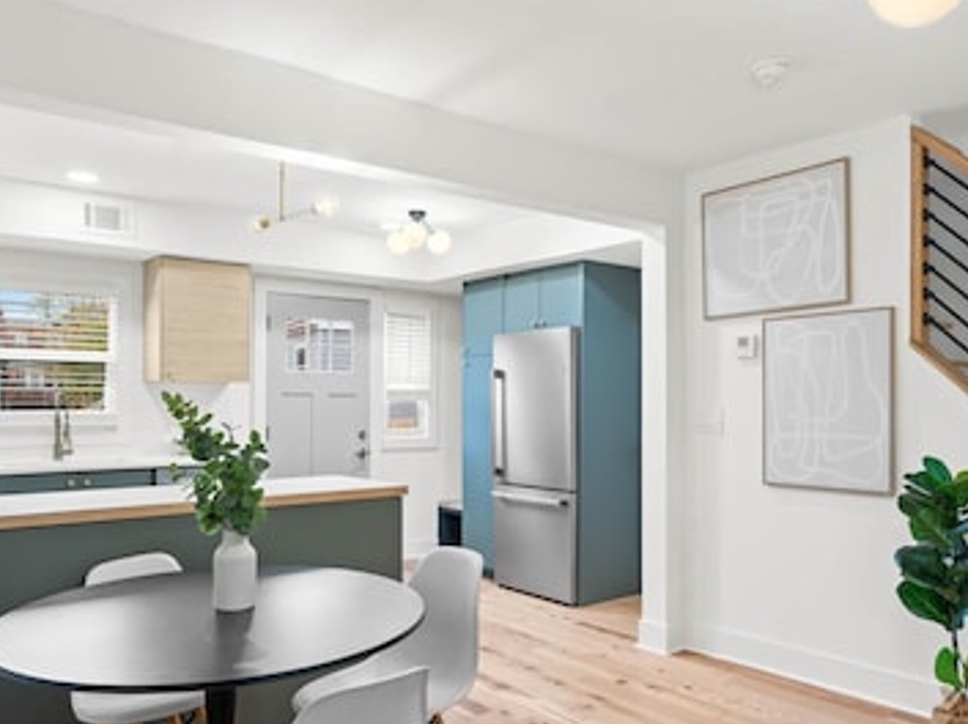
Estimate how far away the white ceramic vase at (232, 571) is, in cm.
216.4
